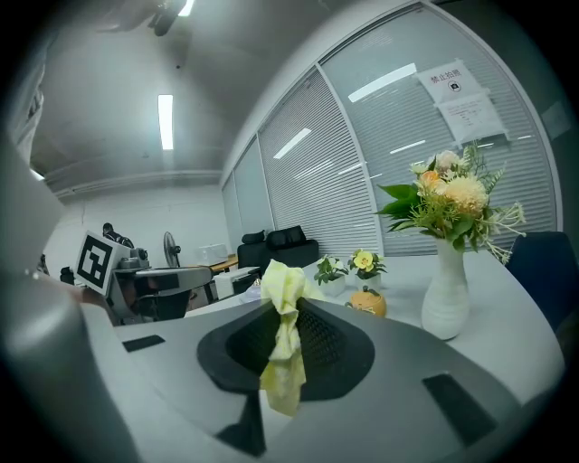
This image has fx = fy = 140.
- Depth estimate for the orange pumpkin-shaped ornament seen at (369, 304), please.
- It's about 27.1cm away.
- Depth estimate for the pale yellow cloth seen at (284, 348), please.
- It's about 9.1cm away.
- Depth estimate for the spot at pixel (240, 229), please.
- It's about 256.4cm away.
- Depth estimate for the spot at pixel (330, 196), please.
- It's about 96.5cm away.
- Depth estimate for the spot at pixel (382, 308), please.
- It's about 26.5cm away.
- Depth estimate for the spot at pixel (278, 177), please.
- It's about 142.3cm away.
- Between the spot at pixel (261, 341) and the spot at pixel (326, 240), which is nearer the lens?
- The nearer one is the spot at pixel (261, 341).
